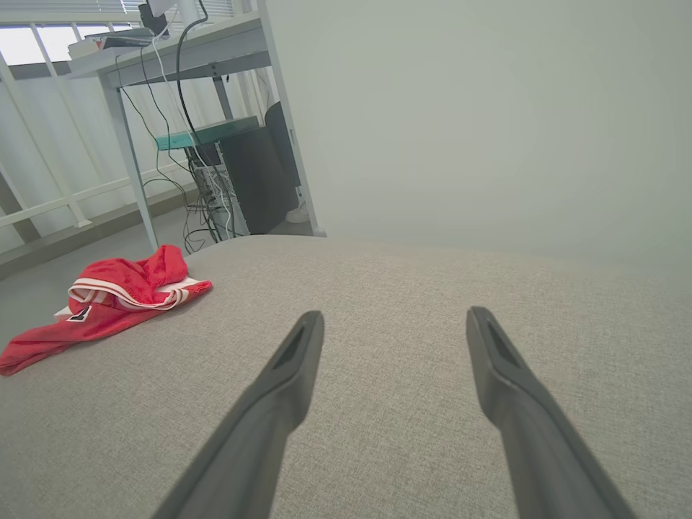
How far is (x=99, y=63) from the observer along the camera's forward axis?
1219 mm

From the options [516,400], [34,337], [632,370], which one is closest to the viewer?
[516,400]

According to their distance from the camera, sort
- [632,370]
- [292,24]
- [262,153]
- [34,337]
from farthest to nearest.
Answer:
[262,153] → [292,24] → [34,337] → [632,370]

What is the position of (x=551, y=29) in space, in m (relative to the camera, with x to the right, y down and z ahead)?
(0.327, -0.371, 0.554)

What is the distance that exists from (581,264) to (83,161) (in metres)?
2.750

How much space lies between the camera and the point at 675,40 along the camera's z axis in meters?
0.466

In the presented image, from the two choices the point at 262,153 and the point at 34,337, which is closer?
the point at 34,337

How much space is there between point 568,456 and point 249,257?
56.3cm

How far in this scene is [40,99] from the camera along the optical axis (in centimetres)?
215.9

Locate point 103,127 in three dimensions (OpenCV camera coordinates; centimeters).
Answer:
(-147.9, -80.5, 240.5)

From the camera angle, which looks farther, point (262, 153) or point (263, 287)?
point (262, 153)

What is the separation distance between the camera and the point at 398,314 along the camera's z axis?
1.147 feet

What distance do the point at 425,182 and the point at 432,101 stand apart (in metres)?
0.163

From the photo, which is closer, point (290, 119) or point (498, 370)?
point (498, 370)

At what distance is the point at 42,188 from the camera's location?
221.4 centimetres

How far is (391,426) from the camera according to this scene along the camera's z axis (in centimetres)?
23.7

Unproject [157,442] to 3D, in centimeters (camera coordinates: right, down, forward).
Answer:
(-14.6, 14.2, 28.2)

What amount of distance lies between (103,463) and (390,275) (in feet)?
1.043

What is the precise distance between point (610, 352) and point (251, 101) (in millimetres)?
3631

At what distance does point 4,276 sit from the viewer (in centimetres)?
197.8

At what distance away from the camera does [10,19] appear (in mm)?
2056

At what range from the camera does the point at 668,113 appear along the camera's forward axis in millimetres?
502

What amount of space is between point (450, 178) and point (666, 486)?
67.2 cm
